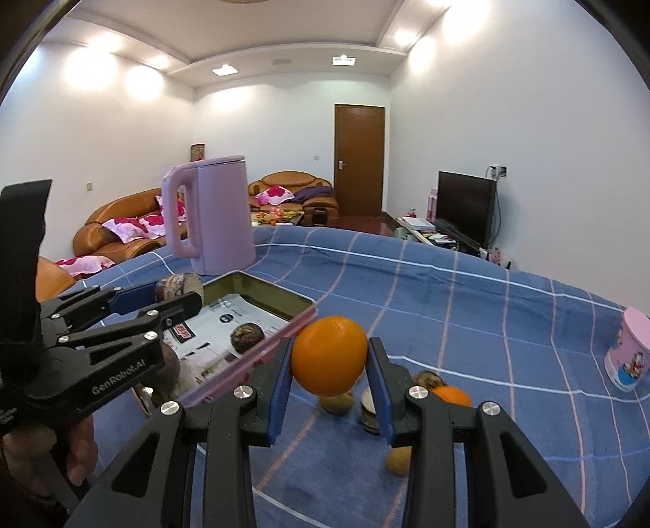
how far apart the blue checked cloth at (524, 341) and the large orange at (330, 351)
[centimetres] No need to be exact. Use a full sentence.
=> The 3D distance between the blue checked cloth at (524, 341) and the large orange at (330, 351) comes to 31 centimetres.
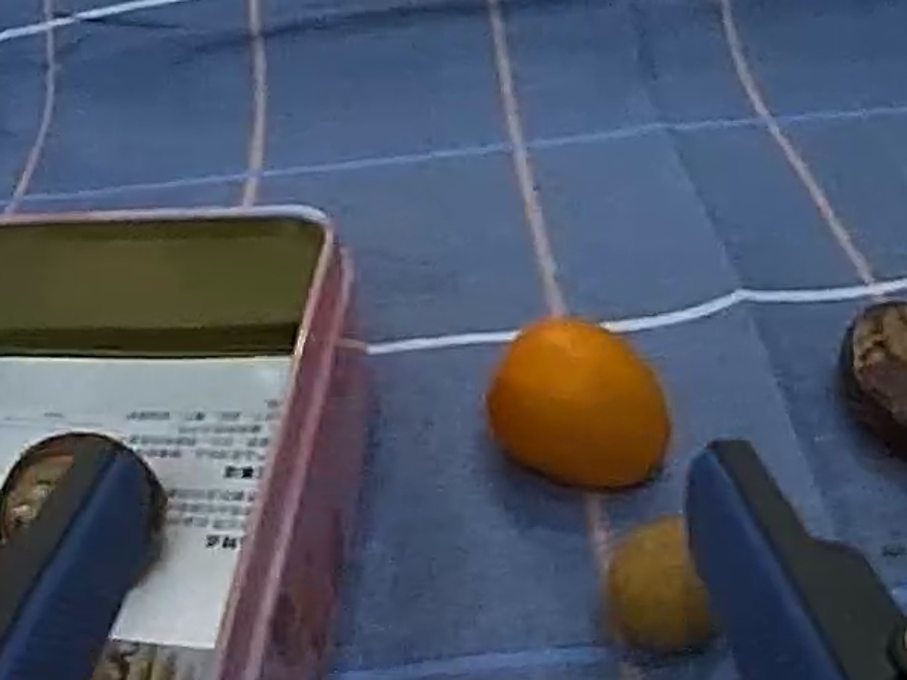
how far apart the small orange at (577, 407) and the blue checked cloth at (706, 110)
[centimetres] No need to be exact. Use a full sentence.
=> The 3D distance between the small orange at (577, 407) and the blue checked cloth at (706, 110) comes to 16 centimetres.
